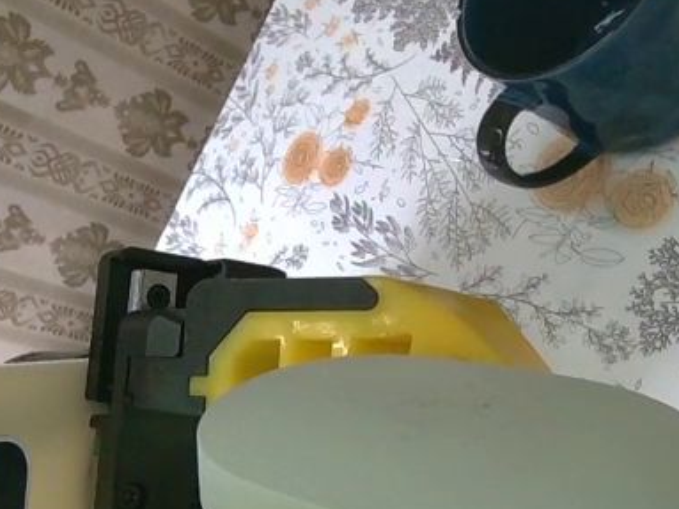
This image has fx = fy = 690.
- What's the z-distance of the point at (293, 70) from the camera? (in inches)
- 21.4 inches
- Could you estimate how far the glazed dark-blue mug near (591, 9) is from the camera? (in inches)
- 12.7 inches
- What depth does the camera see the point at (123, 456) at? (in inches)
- 5.4 inches
